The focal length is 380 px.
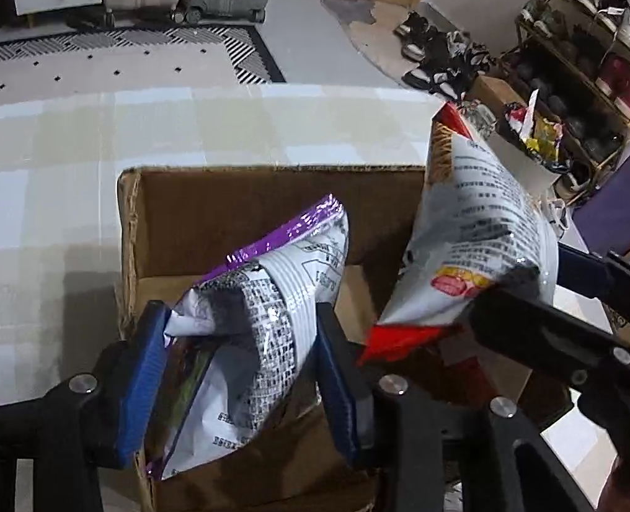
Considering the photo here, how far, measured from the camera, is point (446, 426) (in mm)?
77

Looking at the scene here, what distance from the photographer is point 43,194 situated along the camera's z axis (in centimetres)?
24.0

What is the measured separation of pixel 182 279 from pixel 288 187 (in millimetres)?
94

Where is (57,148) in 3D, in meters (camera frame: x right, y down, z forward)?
(-0.219, -0.090, 0.264)

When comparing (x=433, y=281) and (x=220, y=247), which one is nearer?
(x=433, y=281)

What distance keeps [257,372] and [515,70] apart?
1.83 meters

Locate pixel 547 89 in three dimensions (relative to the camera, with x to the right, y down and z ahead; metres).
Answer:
(1.039, -0.652, 1.302)

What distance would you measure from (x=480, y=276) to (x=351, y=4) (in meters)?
2.26

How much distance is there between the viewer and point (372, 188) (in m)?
0.21

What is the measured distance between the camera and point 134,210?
15.2 centimetres

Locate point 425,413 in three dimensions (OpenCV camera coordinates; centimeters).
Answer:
(2.5, 3.4, 7.6)

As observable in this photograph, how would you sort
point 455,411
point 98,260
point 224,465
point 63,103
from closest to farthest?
point 455,411 → point 224,465 → point 98,260 → point 63,103

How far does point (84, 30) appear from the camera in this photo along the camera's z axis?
3.505 feet

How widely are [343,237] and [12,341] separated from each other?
0.21m

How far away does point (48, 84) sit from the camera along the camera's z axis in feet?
2.87

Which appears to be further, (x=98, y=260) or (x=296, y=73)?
(x=296, y=73)

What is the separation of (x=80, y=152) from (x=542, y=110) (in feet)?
5.37

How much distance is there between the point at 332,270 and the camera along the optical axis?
128 mm

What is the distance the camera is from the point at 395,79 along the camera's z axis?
4.665 feet

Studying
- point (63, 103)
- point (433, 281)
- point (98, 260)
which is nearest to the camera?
point (433, 281)

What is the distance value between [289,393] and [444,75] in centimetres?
164.9

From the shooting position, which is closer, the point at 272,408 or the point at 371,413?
the point at 371,413

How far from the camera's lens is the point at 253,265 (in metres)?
0.11
